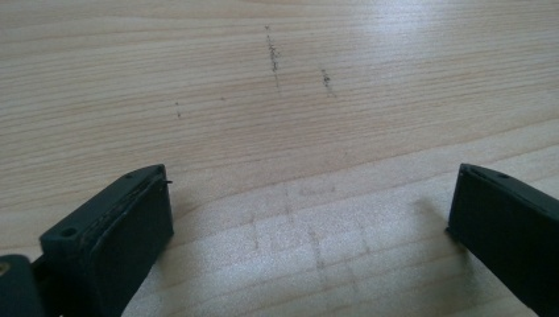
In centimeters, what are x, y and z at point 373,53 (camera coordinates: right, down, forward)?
(4.4, -4.9, 13.3)

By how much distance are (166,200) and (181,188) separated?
0.023 metres

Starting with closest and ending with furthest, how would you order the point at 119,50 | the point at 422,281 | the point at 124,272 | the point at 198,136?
the point at 124,272, the point at 422,281, the point at 198,136, the point at 119,50

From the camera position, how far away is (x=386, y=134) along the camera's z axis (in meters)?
0.113

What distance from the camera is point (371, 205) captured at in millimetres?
100

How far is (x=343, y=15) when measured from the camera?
0.145 m

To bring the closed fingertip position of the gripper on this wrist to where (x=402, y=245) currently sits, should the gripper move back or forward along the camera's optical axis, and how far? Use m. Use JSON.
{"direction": "back", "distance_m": 0.019}

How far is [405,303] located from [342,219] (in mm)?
31

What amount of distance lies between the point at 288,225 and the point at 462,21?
5.23 inches

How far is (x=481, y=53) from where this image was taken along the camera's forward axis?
0.131 metres

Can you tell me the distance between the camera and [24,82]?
129 millimetres

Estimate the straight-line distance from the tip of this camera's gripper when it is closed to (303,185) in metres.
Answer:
0.010

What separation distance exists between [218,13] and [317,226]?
0.388ft

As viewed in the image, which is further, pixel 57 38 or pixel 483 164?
pixel 57 38

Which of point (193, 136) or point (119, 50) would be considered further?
point (119, 50)

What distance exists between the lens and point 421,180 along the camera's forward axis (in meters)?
0.104

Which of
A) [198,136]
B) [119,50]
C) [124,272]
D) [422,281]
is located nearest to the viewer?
[124,272]

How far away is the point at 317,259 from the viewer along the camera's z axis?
9.3cm

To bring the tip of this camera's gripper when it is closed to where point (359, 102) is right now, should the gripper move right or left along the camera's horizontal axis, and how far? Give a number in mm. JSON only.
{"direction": "right", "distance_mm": 24}

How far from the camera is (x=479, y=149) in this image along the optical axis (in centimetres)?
10.9

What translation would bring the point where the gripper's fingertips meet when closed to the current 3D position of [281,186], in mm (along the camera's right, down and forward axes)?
(-9, 3, -9)

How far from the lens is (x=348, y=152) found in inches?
4.33

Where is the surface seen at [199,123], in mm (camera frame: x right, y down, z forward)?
(-33, -14, 117)

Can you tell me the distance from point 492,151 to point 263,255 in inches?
3.72

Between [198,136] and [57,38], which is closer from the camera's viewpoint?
[198,136]

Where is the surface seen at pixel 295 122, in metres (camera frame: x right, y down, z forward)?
(0.007, -0.015, 0.117)

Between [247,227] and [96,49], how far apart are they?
0.116m
